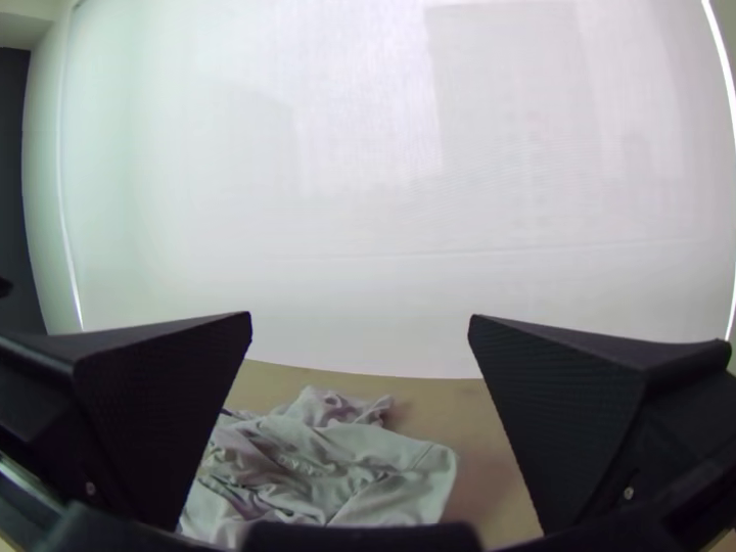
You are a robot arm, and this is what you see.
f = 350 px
depth reading for the surface at 473,493 = 315 mm.
which nearer the surface at 533,205 or the surface at 84,110 = The surface at 533,205.
the surface at 517,402 depth value = 81 mm.
more distant of the surface at 195,395 / the surface at 399,78 = The surface at 399,78.
the surface at 229,326 camera distance = 93 mm.
point-to-point distance the surface at 533,205–the surface at 399,78 = 299 mm.
